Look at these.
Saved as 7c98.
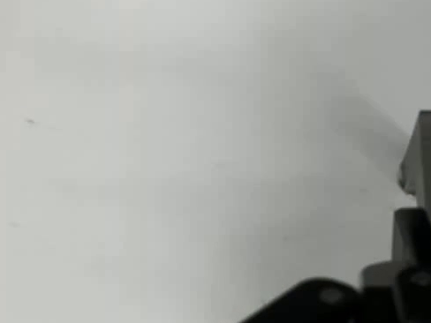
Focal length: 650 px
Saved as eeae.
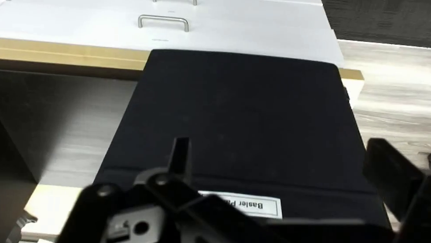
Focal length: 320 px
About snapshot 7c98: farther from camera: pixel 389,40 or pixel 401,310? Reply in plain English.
Checking pixel 389,40 against pixel 401,310, the farther from the camera turns out to be pixel 389,40.

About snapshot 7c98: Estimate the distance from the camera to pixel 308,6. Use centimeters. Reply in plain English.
Measured from the camera, pixel 308,6 is 23.1 centimetres away.

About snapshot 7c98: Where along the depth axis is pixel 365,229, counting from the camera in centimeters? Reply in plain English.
The depth of pixel 365,229 is 19.1 centimetres.

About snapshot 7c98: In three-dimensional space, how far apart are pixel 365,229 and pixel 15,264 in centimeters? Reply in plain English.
Pixel 15,264 lies at a distance from pixel 365,229 of about 10.1 centimetres.

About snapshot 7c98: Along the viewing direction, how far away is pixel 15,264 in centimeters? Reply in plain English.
Measured from the camera, pixel 15,264 is 19.7 centimetres away.

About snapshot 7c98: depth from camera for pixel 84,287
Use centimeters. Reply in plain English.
The depth at pixel 84,287 is 19.1 centimetres.

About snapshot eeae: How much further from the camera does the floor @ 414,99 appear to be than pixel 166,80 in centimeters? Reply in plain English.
The extra depth of the floor @ 414,99 over pixel 166,80 is 129.9 centimetres.

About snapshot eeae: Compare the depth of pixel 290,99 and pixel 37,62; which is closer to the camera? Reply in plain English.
Between pixel 290,99 and pixel 37,62, the one that comes first in depth is pixel 290,99.

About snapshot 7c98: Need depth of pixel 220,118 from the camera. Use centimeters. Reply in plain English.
The camera sees pixel 220,118 at a depth of 21.3 centimetres.

